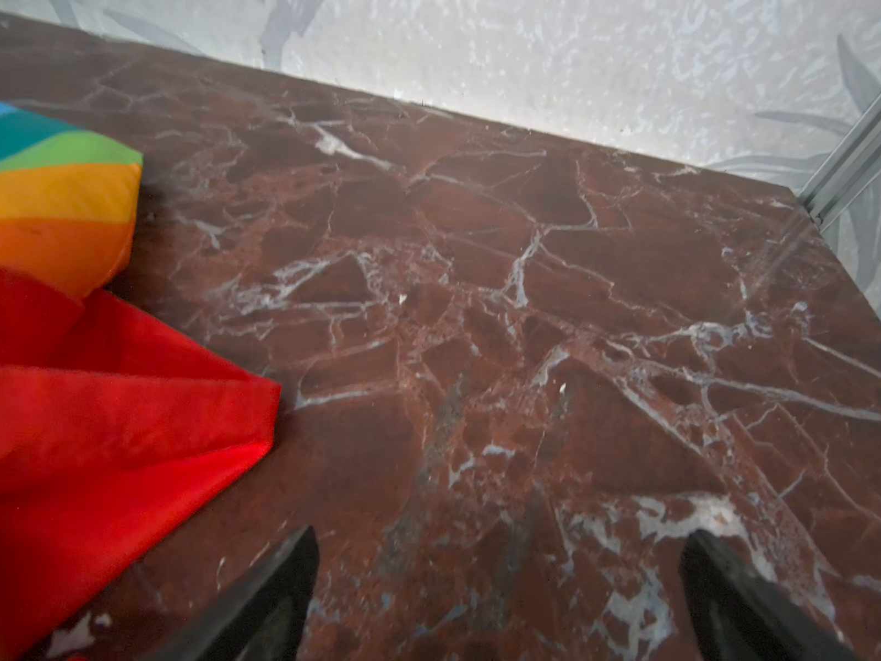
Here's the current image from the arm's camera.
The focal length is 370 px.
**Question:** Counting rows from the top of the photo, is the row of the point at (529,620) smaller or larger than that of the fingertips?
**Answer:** Larger.

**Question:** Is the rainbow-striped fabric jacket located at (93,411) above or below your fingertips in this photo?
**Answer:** Above.

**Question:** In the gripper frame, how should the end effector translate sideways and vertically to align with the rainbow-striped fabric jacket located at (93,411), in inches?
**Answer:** 4.2 inches to the left, 1.0 inches up.

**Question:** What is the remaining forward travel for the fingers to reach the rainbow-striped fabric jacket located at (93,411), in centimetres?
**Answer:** 2.0 centimetres.

